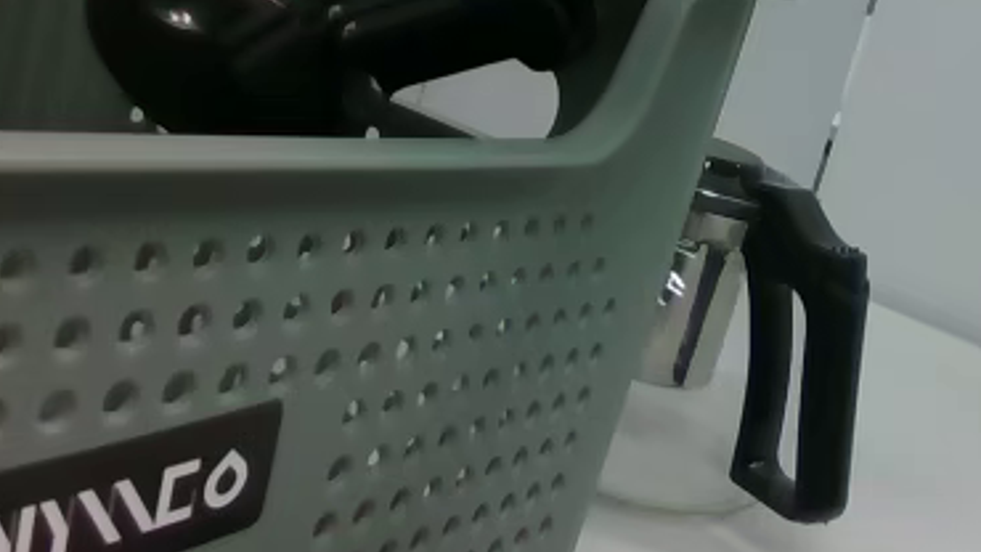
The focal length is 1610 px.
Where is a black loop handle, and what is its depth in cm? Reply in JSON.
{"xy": [796, 253], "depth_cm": 52.9}
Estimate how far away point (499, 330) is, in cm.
30.9
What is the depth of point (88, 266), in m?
0.214
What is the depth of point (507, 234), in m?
0.296
